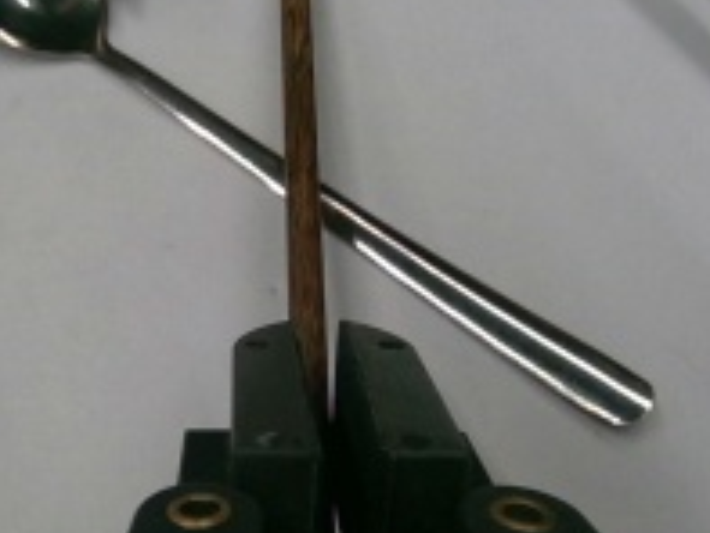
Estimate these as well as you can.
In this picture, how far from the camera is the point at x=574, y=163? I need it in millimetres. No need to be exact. about 161 mm
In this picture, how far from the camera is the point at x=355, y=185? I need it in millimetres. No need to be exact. about 156 mm
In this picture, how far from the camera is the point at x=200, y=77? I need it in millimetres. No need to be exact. about 170 mm
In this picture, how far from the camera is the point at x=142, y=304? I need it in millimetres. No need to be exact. about 139 mm
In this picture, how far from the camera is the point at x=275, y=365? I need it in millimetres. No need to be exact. about 91 mm
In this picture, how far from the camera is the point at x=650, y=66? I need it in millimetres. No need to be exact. about 176 mm
